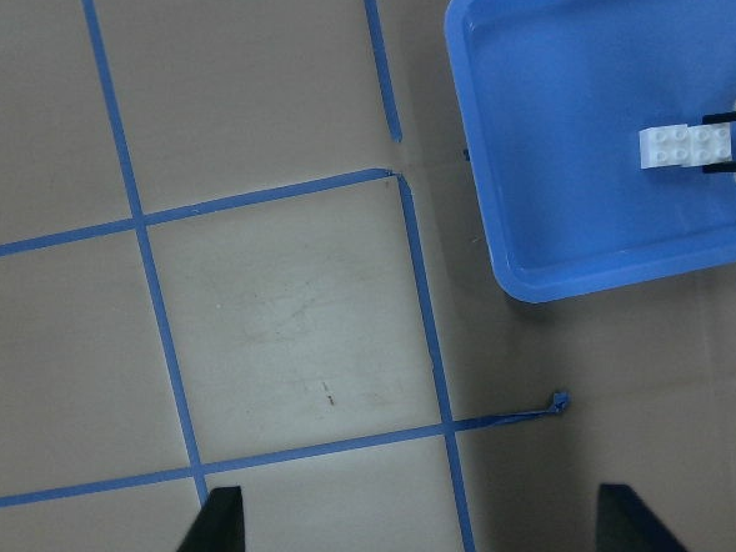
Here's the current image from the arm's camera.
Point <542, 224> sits 50.4 cm from the camera.
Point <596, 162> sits 49.6 cm from the camera.
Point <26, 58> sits 52.0 cm from the camera.
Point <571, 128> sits 49.4 cm from the camera.
